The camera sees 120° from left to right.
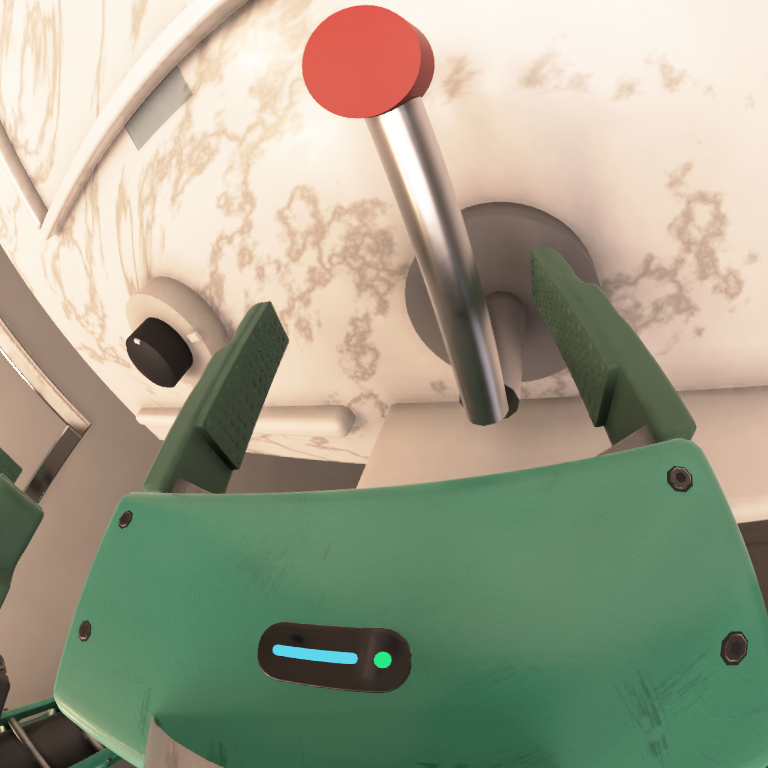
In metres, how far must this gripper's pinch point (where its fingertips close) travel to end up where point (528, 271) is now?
0.073

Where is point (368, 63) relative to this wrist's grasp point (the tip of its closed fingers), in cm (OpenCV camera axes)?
(-1.0, -4.7, -7.3)

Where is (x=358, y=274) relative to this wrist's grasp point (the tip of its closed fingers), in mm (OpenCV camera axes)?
(-23, -35, 84)

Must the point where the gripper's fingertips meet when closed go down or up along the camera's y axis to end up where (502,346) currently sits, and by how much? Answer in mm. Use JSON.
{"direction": "down", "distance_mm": 19}

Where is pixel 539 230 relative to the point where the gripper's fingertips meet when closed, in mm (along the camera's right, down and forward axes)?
(65, -36, 7)

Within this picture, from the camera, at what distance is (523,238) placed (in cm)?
15.5

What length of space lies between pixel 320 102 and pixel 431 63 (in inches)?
1.28

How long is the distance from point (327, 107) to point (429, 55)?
3.2cm

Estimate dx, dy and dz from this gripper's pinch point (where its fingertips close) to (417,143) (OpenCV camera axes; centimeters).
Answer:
(0.3, -3.0, -5.8)

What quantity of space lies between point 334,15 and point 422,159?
50mm

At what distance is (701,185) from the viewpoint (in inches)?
4.37

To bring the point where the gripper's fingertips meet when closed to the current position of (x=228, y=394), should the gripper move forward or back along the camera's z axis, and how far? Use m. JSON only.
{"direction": "back", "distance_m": 0.033}

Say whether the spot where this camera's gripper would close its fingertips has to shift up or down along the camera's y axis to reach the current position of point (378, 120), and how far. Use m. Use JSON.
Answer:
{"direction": "up", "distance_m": 0.037}

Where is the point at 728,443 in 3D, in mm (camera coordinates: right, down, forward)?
(216, 37, 156)

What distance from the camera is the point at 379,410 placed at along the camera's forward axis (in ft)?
1.072

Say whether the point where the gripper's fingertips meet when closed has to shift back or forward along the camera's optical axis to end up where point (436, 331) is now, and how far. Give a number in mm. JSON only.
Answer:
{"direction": "forward", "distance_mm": 73}

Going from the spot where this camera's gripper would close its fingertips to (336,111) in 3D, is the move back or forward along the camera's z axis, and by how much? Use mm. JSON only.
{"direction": "back", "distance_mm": 61}

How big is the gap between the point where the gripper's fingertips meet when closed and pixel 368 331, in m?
0.120

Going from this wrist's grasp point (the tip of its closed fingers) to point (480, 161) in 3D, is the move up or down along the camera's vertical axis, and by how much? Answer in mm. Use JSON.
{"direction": "up", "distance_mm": 73}

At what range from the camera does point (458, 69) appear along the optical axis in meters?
0.120
